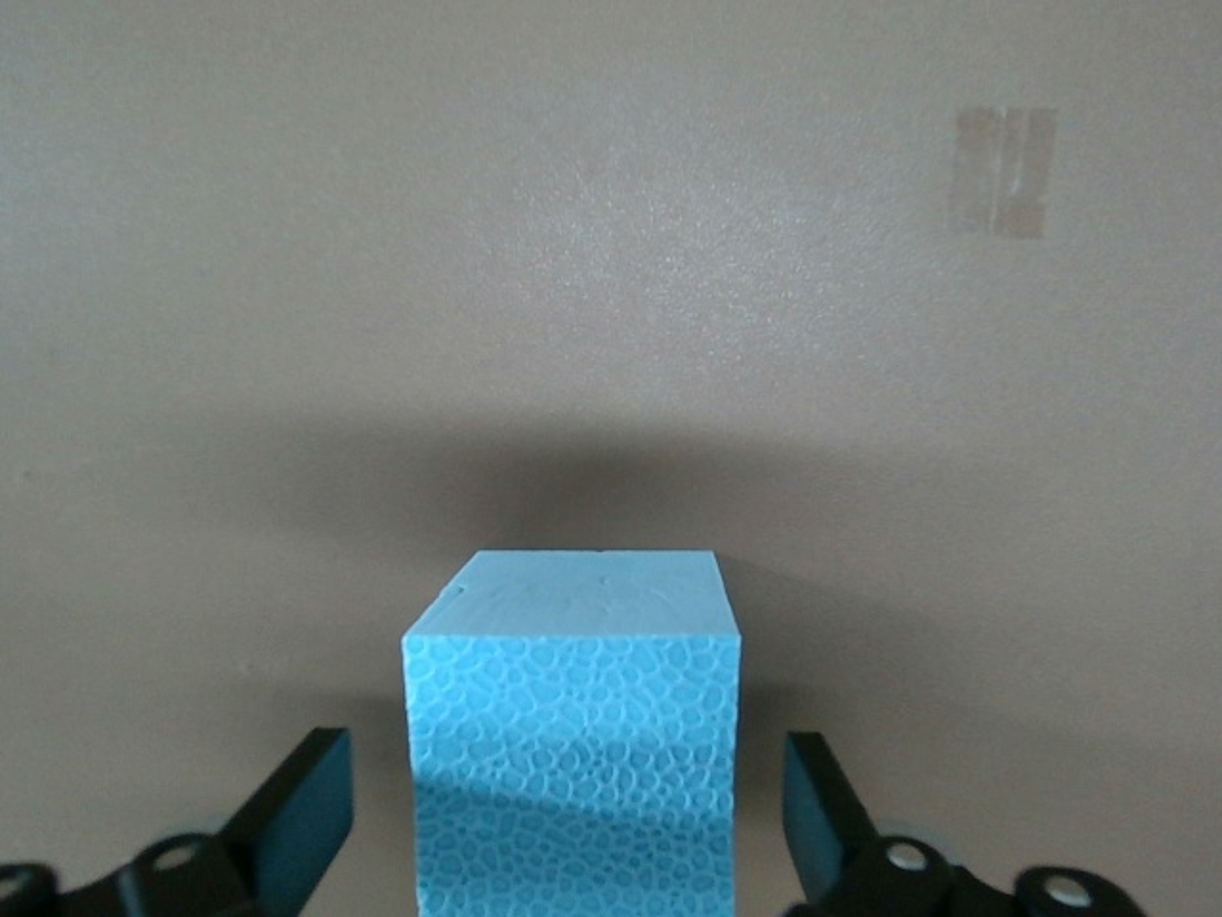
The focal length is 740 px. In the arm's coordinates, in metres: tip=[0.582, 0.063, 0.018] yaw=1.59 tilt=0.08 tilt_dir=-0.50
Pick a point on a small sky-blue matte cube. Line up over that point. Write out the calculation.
Small sky-blue matte cube: at (573, 736)
Going straight down, the gripper lands at: (570, 746)
Offset right in the picture ≈ 0.005 m
Offset up in the picture ≈ 0.023 m
Picture right, in the arm's axes = (cos(yaw), sin(yaw)) = (cos(1.59), sin(1.59)) = (-0.019, 1.000)
Picture up, in the arm's axes = (-sin(yaw), cos(yaw)) = (-1.000, -0.019)
Move = offset right * picture right + offset up * picture up = 0.005 * (-0.019, 1.000) + 0.023 * (-1.000, -0.019) = (-0.023, 0.005) m
New position = tip + move = (0.582, 0.063) + (-0.023, 0.005) = (0.559, 0.068) m
Distance to move = sqrt((-0.023)^2 + 0.005^2) = 0.024 m
Lined up to begin with (within 0.02 m)? 0.024 >= 0.02, so no
